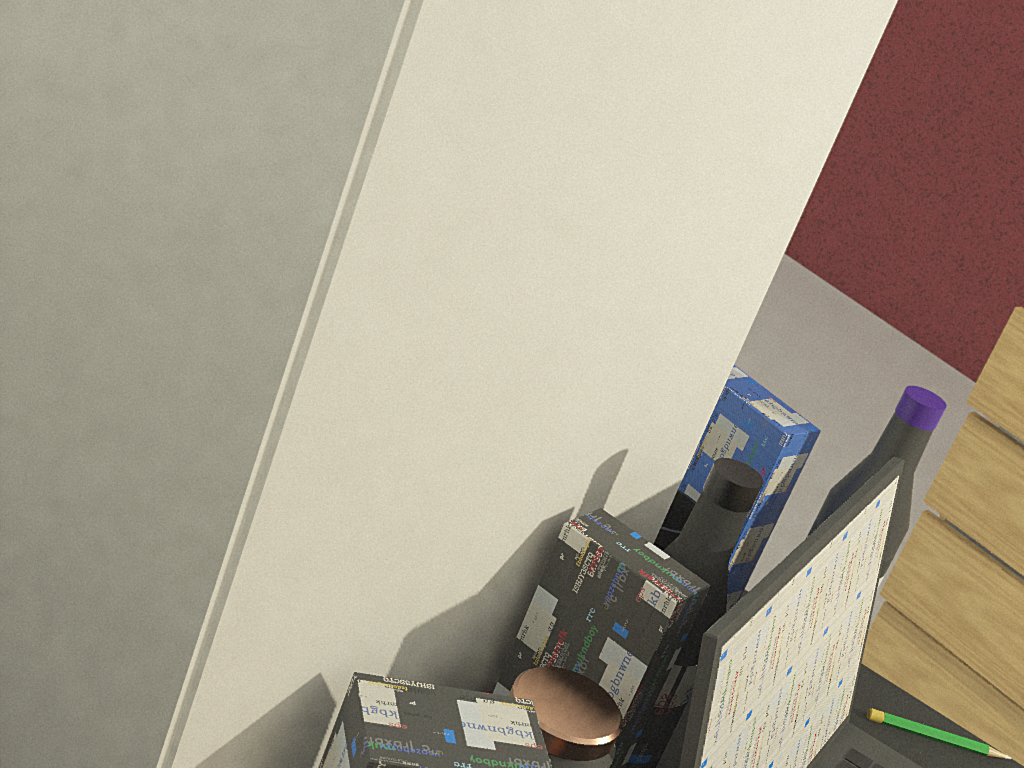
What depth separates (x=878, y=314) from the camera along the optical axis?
4.099 meters

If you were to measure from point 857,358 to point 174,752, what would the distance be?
3.175 meters

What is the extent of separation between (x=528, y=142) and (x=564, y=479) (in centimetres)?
28.1

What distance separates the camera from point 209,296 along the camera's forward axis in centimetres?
71.5

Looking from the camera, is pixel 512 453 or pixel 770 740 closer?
pixel 512 453

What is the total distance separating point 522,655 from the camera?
1.025 m

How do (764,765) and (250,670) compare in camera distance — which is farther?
(764,765)

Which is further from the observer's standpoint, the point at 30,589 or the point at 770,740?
the point at 770,740

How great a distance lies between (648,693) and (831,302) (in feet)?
10.385

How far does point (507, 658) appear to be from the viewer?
40.63 inches

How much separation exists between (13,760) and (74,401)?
19.0 cm

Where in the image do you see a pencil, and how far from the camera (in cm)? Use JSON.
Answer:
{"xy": [933, 733], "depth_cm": 128.2}

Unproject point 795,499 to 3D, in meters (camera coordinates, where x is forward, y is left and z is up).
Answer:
(3.142, -0.495, -0.202)

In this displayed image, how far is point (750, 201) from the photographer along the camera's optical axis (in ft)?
3.254

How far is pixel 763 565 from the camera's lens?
9.496 ft

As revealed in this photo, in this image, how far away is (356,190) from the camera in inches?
26.42

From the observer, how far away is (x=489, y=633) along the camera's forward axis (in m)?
1.019

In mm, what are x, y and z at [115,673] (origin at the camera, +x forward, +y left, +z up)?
(791, 175, -127)
